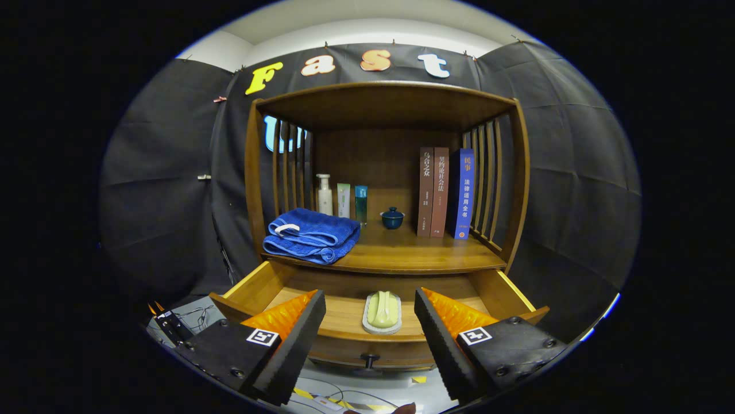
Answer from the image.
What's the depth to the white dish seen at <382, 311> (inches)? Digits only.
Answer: 11.8
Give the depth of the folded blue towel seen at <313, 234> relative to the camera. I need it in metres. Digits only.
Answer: 0.367
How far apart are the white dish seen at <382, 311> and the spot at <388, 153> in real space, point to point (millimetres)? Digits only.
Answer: 533
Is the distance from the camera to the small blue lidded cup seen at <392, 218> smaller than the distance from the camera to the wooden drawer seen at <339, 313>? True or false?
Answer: false
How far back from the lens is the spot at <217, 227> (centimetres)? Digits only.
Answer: 95.4
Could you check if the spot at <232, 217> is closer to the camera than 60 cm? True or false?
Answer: false
